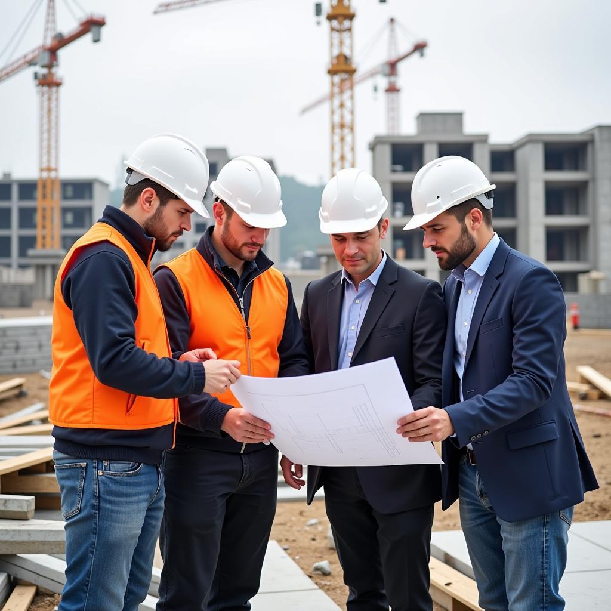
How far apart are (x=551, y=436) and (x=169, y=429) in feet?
4.71

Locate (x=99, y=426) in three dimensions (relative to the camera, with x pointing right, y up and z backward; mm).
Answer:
(-705, -413, -2270)

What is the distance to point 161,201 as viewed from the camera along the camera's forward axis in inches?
101

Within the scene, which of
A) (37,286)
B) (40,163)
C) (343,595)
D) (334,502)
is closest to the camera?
(334,502)

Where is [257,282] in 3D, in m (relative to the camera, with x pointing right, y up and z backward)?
(-0.23, 0.11, -3.15)

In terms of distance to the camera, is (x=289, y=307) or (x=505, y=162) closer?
(x=289, y=307)

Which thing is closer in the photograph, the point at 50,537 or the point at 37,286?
the point at 50,537

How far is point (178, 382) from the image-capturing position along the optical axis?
91.0 inches

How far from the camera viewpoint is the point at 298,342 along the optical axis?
3.23m

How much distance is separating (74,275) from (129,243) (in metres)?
0.29

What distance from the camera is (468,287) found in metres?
2.79

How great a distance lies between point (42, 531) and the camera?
11.9 ft

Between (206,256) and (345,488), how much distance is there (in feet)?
4.13

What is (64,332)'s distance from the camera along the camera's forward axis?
91.0 inches

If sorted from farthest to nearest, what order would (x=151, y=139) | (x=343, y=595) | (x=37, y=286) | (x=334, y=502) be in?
(x=37, y=286) → (x=343, y=595) → (x=334, y=502) → (x=151, y=139)

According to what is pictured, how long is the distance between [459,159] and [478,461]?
1.24 meters

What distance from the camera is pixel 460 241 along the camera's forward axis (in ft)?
8.96

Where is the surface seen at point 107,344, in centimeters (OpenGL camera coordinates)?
(-65, -13, -217)

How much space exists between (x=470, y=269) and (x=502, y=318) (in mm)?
289

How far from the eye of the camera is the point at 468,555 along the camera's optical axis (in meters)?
4.07

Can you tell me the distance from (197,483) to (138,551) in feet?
1.30

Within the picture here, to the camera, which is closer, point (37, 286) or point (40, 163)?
point (37, 286)

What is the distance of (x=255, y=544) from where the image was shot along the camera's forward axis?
309 centimetres
